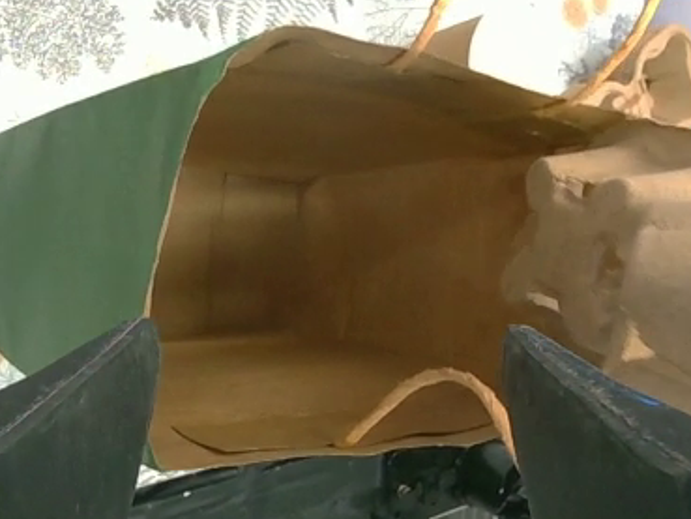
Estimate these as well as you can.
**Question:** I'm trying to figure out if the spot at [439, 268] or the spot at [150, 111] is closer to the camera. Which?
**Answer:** The spot at [150, 111].

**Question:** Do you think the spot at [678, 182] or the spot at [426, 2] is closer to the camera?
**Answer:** The spot at [678, 182].

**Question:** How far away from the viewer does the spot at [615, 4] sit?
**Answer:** About 71.5 cm.

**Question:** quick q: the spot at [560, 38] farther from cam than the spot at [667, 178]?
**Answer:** Yes.

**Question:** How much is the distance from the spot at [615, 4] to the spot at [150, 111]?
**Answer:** About 62.2 cm.

